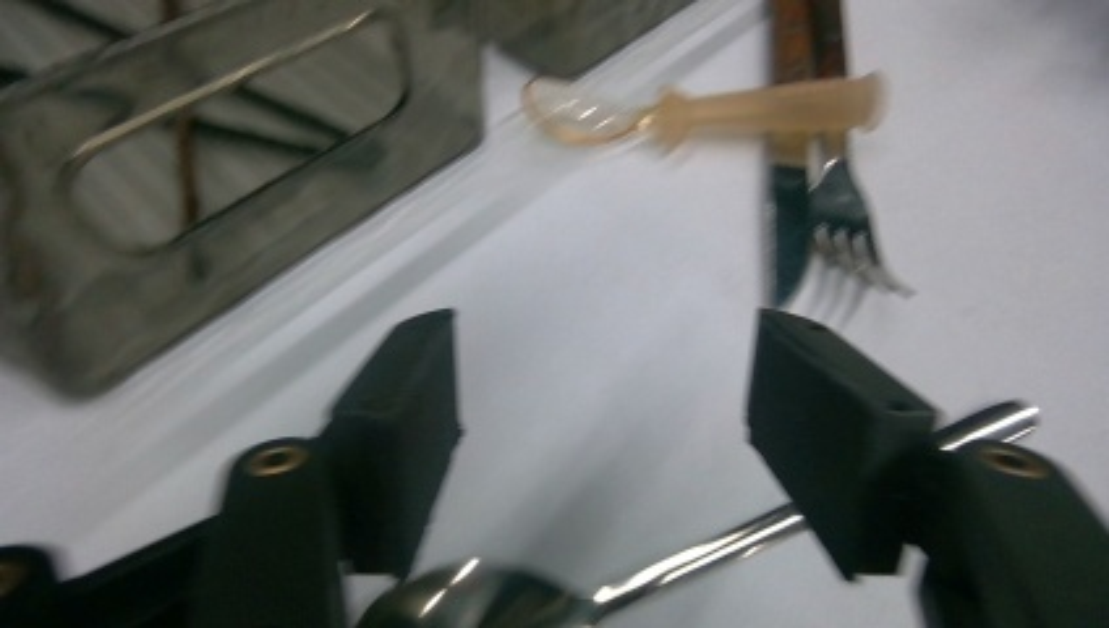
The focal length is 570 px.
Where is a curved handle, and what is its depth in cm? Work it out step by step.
Location: (814, 105)
Endpoints: (649, 121), (881, 100)
Size in pixels = √((881 − 649)² + (121 − 100)²) = 233 px
Physical size ≈ 8.2 cm
Distance from the camera = focal length × physical size ÷ size in pixels = 570 × 8.2 ÷ 233 = 20.1 cm
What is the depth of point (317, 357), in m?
0.158
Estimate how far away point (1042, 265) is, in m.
0.190
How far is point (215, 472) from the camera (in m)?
0.140
